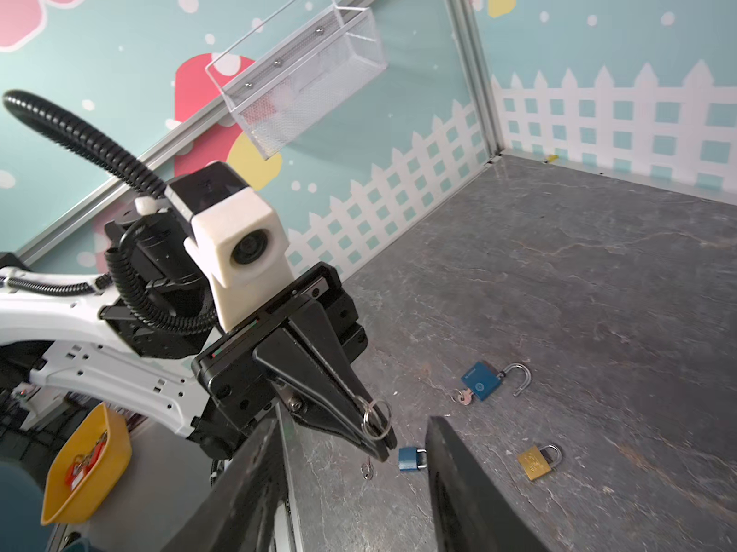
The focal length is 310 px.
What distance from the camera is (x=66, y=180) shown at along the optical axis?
510mm

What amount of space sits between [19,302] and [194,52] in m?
0.448

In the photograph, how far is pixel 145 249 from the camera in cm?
19.7

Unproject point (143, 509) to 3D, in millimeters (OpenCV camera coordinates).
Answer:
(-417, 406, 569)

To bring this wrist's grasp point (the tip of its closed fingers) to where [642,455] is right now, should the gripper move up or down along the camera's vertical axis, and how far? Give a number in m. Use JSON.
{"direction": "down", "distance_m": 0.116}

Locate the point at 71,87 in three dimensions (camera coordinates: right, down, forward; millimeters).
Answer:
(-480, -285, 464)

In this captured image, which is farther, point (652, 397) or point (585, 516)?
point (652, 397)

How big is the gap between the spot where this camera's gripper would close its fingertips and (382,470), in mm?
382

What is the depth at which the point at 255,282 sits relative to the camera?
17.1 centimetres

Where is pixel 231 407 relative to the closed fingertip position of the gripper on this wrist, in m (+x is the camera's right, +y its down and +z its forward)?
(-0.072, 0.022, 0.077)

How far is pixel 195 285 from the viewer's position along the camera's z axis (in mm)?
222

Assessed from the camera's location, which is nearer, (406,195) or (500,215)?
(500,215)

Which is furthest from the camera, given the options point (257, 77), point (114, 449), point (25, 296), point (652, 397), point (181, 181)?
point (114, 449)

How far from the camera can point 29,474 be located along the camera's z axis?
1014 millimetres

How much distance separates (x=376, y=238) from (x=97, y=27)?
631 mm

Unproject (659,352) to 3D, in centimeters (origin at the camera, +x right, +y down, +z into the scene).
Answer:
(32.5, 7.9, 36.6)

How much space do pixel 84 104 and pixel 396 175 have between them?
23.84 inches

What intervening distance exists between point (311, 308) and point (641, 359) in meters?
0.398

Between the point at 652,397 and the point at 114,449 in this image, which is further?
the point at 114,449

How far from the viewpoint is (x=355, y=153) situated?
2.274 feet

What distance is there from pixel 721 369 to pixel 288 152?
0.691m

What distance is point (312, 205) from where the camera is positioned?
2.313 feet

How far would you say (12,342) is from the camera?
0.297 m

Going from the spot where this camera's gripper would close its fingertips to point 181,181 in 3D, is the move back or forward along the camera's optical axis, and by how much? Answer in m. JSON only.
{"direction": "forward", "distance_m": 0.032}

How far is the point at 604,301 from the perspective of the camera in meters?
0.428

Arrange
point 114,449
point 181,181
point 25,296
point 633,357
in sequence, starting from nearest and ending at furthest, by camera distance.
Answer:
point 181,181, point 25,296, point 633,357, point 114,449

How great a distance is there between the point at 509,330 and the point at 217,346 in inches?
16.30
